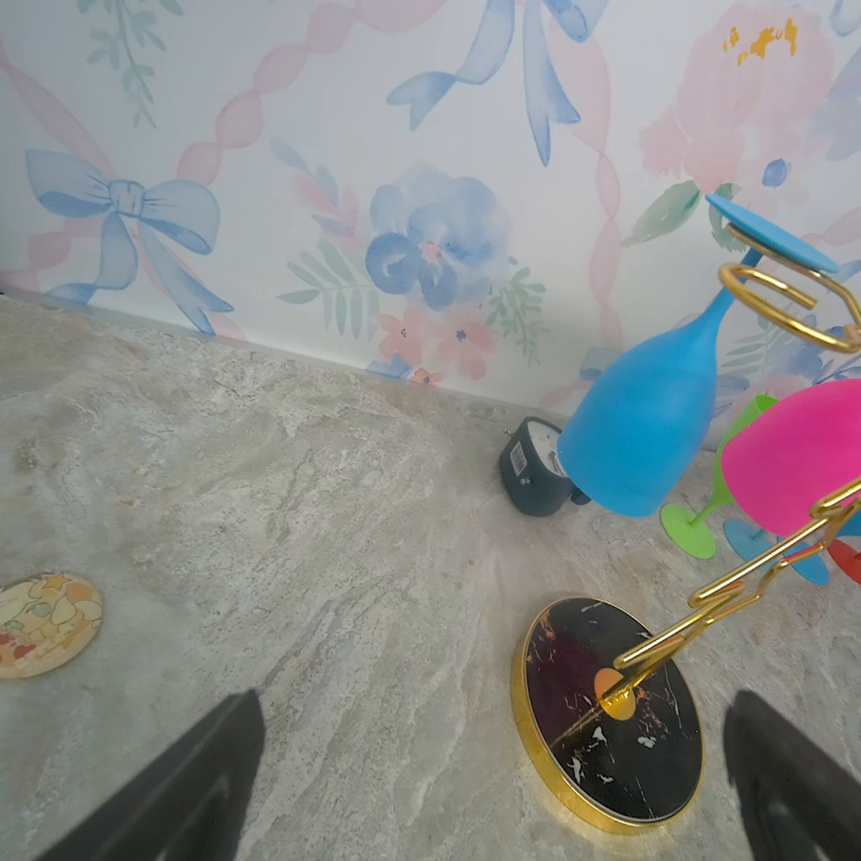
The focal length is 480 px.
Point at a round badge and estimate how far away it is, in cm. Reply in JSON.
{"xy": [31, 625], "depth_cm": 26.8}
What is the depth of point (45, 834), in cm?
22.3
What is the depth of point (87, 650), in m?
0.276
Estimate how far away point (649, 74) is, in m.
0.443
